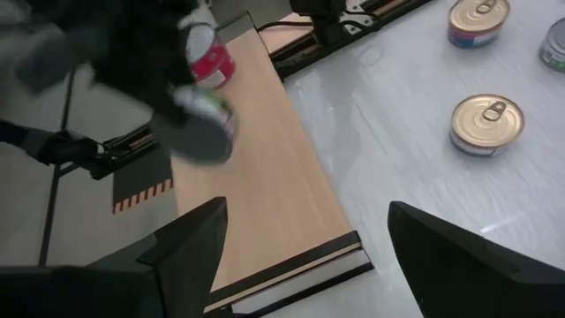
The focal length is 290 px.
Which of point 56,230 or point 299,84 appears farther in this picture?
point 56,230

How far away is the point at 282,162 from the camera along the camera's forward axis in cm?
35.6

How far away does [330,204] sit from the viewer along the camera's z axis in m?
0.312

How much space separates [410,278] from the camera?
0.299 ft

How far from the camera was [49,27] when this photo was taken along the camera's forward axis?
0.197 meters

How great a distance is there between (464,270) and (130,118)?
2.407 meters

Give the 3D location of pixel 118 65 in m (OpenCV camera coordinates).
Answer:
(-0.120, -0.069, 0.207)

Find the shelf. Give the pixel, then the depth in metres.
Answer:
(266, 159), 0.366 metres

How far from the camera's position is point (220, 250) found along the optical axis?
9.6 centimetres

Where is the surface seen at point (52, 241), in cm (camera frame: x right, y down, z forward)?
(-153.2, 53.4, 187.6)

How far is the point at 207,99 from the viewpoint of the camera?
0.266m

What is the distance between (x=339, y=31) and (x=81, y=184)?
2181 mm

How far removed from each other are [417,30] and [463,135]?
0.888ft

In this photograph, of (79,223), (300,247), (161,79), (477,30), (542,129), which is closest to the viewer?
(161,79)

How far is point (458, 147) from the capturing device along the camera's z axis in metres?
0.425

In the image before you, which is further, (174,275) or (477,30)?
(477,30)

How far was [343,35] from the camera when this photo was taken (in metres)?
0.590

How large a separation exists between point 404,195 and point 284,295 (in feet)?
0.776

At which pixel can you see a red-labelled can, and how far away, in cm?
(213, 56), 41.5 cm
